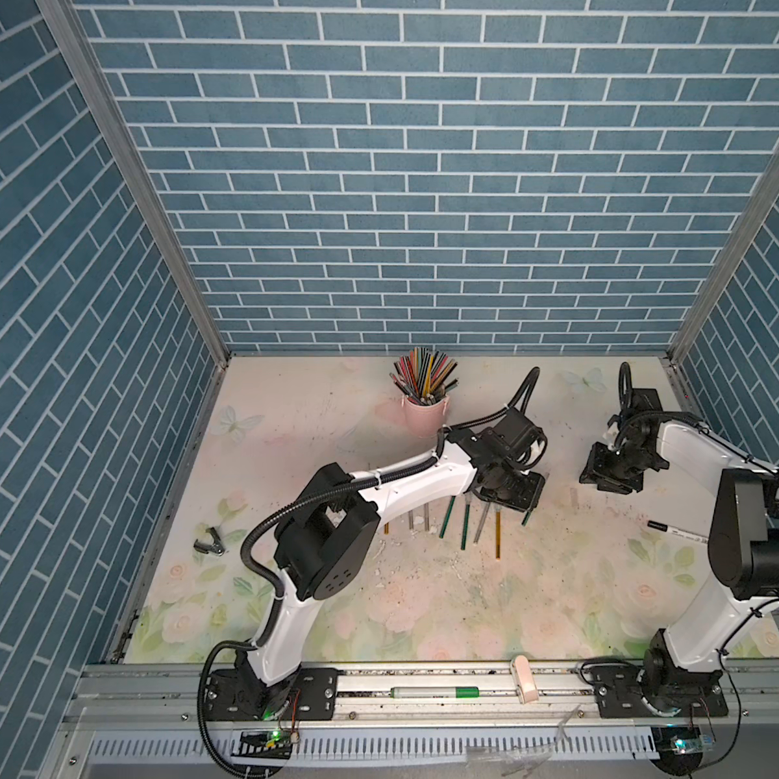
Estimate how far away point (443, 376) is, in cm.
101.2
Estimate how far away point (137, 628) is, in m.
0.821
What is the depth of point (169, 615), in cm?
83.2
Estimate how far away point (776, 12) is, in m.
0.729
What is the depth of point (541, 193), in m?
0.942
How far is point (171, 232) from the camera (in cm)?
99.0
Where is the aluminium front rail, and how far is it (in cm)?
(116, 718), 74.1 cm
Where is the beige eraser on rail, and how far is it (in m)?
(530, 692), 0.740 m
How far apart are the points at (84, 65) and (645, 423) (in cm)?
103.5
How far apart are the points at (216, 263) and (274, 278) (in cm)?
12.7
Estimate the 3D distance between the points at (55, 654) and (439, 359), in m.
0.798
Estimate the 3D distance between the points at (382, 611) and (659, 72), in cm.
102.1
